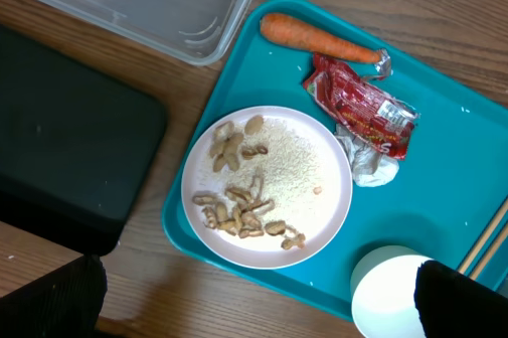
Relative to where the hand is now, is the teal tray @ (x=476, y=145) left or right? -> right
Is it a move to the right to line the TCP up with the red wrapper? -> yes
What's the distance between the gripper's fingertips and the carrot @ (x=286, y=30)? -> 273 millimeters
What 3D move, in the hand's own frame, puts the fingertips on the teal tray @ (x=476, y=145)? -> 250 millimeters right, 81 millimeters down, 275 millimeters forward
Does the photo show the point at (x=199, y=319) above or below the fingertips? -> below
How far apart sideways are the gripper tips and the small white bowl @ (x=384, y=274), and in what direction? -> 151 millimeters right
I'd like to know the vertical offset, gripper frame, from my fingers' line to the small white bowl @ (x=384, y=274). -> 230 millimeters down
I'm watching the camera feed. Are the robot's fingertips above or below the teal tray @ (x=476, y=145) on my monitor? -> below
